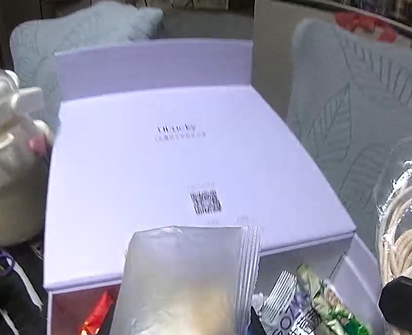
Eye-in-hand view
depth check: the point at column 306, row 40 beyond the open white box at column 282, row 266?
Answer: yes
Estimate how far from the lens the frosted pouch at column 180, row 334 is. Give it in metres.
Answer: 0.077
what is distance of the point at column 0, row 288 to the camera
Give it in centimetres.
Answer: 20.1
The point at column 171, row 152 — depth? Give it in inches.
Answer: 9.6
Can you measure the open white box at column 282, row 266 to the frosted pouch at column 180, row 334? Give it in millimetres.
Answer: 133
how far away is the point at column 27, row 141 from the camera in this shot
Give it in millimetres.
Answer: 218
